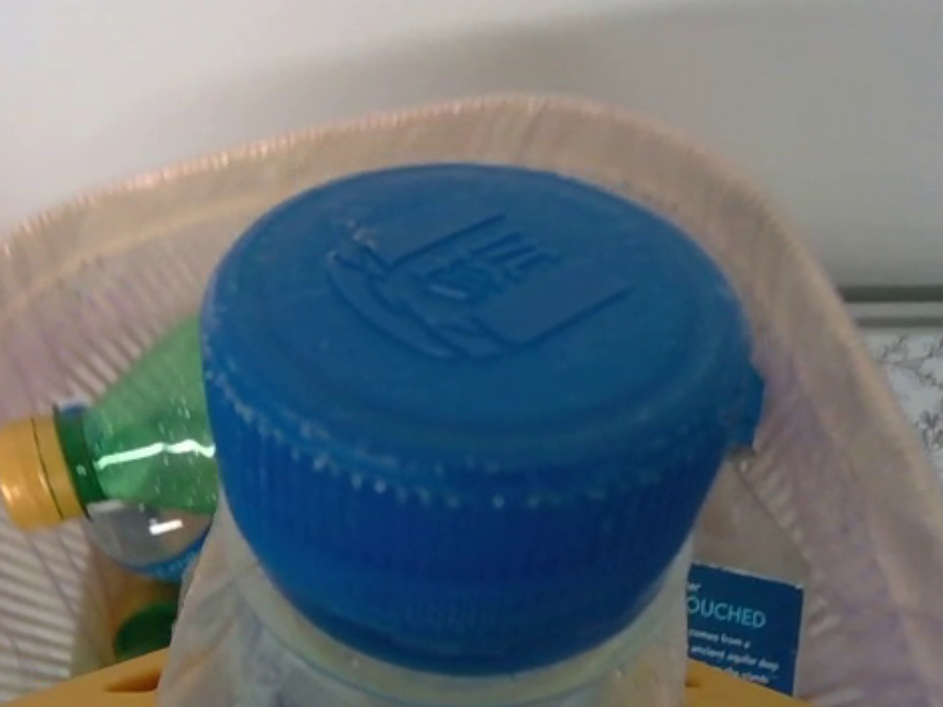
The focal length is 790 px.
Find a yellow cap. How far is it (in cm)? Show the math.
Location: (30, 474)
Edges: (16, 422), (49, 525)
Span in the image = sqrt((49 - 16)^2 + (525 - 422)^2) = 108 px
True span: about 2.8 cm
Distance = focal length * true span / span in the image = 790 * 2.8 / 108 = 20.5 cm
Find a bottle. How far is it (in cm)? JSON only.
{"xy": [484, 386], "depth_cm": 5.7}
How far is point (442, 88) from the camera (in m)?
0.41
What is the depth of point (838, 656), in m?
0.18
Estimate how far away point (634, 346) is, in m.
0.06
